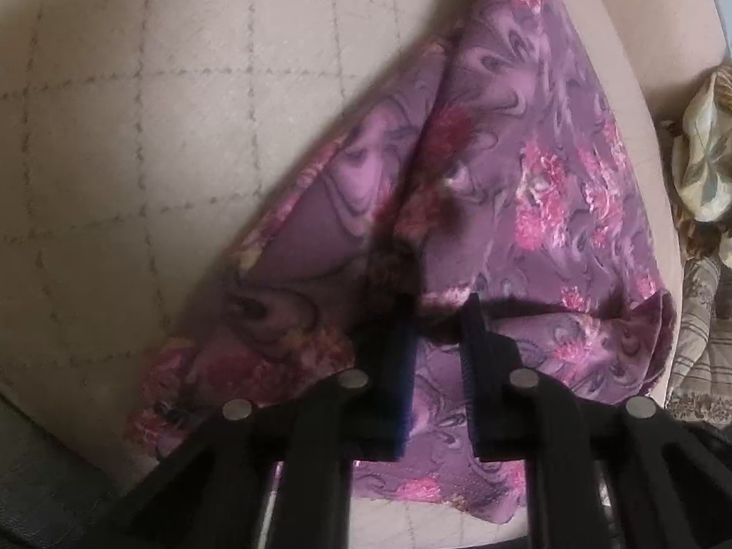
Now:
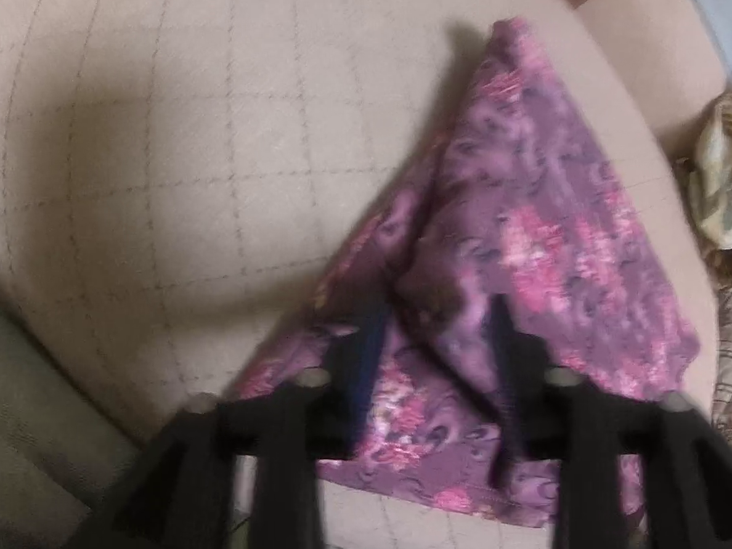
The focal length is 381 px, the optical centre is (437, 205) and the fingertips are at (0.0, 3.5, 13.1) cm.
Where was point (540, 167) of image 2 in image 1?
[551, 92]
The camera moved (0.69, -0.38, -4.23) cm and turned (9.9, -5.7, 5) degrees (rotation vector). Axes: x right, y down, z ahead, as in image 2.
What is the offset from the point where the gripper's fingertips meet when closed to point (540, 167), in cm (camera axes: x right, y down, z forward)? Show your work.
In image 1: (551, 92)
Lens distortion: small
With the camera's turn undone = (551, 92) rotated by (-9.9, 5.7, -5) degrees = (581, 147)
Disparity in x = 581 - 540 = 41 px
Pixels from centre = 581 - 437 = 144 px
Depth = (focal length * move right - pixels from centre * move ahead) / disparity = (381 * 0.69 - 144 * (-4.23)) / 41 = (262.89 - (-609.12)) / 41 = 872.01 / 41 = 21.3 cm
Right of the camera = (x - centre x) * depth / focal length = (540 - 437) * 21.3 / 381 = 5.8 cm
Down from the camera = (y - centre y) * depth / focal length = (167 - 205) * 21.3 / 381 = -2.1 cm
From the fingertips = (right, down, depth) - fingertips = (5.8, -2.1, 21.3) - (0.0, 3.5, 13.1) = (5.8, -5.6, 8.2) cm
Would closing now pinch that exact spot? no
